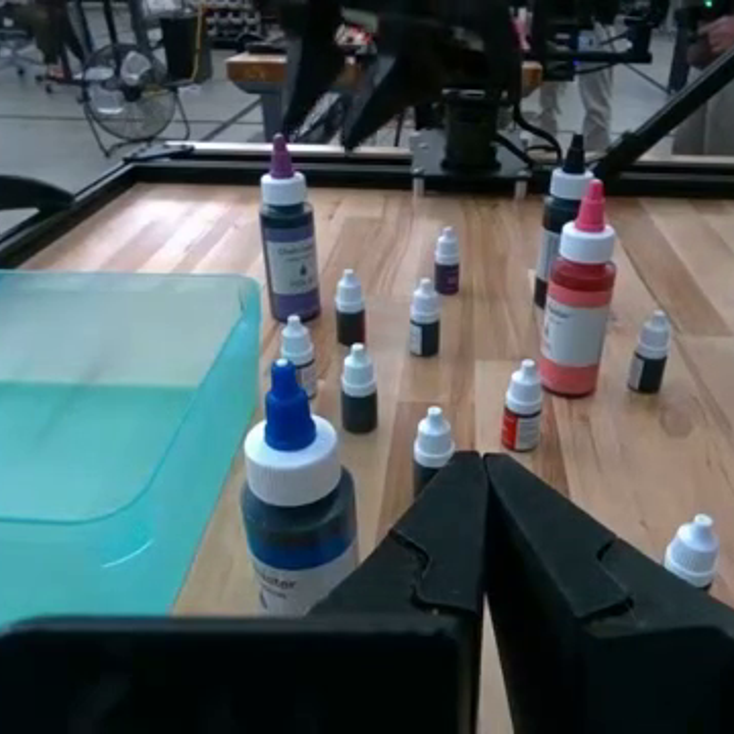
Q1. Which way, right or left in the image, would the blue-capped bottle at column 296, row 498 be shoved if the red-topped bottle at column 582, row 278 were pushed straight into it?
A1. Left.

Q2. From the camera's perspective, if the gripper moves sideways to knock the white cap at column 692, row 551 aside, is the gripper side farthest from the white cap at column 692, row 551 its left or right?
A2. Left.

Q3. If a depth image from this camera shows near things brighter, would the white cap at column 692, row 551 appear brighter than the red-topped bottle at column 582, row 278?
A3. Yes.

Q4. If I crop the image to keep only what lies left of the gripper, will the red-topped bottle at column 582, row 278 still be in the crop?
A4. No.

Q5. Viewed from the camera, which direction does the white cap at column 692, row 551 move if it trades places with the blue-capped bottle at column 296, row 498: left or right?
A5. Left.

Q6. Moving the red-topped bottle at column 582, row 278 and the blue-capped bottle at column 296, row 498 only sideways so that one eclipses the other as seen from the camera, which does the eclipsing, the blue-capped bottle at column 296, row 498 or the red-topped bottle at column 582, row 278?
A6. The blue-capped bottle.

